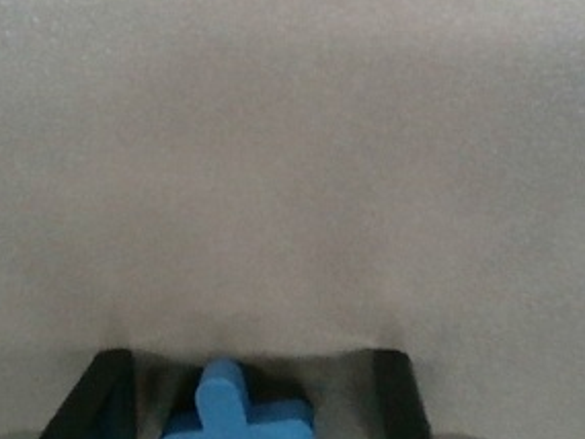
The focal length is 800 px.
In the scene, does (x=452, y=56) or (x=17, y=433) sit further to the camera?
(x=17, y=433)

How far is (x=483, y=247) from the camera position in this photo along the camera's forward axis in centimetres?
15.2

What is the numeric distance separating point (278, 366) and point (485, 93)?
66 mm

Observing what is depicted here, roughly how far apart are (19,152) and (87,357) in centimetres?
4.2

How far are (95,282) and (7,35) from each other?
4.9 cm

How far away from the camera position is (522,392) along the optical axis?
0.526 ft

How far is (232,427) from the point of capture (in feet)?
0.50

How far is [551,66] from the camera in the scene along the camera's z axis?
142mm

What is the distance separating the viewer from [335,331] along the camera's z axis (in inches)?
6.19

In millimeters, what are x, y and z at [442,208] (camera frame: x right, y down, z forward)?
(28, -2, 150)

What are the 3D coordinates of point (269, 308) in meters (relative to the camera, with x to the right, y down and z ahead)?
(-0.004, 0.017, 0.156)

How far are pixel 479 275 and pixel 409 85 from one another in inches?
1.54

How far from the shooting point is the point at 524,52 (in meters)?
0.14

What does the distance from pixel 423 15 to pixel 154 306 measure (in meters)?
0.07

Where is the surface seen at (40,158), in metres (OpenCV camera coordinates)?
(-0.047, -0.012, 0.148)

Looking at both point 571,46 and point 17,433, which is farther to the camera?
point 17,433

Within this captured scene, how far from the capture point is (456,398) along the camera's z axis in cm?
16.1

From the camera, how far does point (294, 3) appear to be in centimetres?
14.0

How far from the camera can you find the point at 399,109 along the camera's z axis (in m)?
0.14
